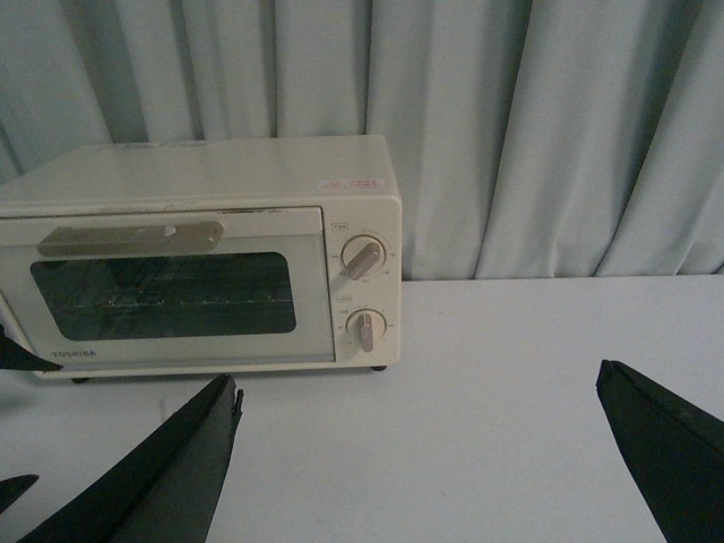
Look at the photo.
When the point at (636, 322) and the point at (175, 36) are compared by camera distance, the farther is the point at (636, 322).
Comparing the point at (274, 498) with the point at (51, 140), the object at greater depth is the point at (51, 140).
For the point at (490, 296) versus the point at (131, 78), the deeper object is the point at (490, 296).
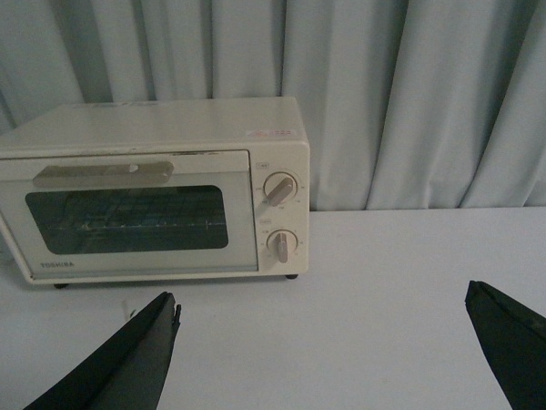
When the point at (16, 50) and the point at (185, 172) are compared by camera distance, the farther is the point at (16, 50).
Comparing the point at (247, 368) with the point at (137, 345), the object at greater depth is the point at (247, 368).
For the point at (316, 135) versus the point at (151, 376), the deeper object is the point at (316, 135).
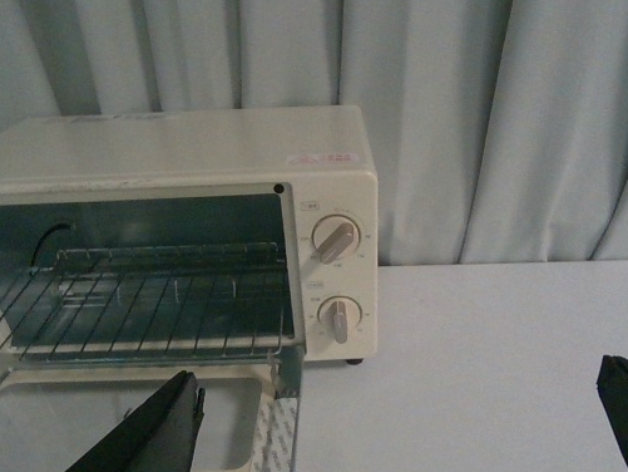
When the point at (356, 441) and the point at (212, 262) are compared by camera distance, the farther is the point at (212, 262).
Comparing the point at (322, 350) with the point at (57, 197), the object at greater depth is the point at (322, 350).
For the point at (325, 205) versus the point at (529, 157), the deeper object is the point at (529, 157).
